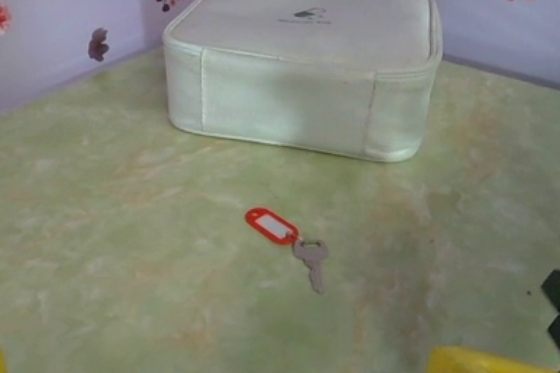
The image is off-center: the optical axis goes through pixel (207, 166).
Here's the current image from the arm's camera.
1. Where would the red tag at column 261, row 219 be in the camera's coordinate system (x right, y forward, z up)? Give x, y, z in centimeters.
(4.3, 43.7, -4.2)
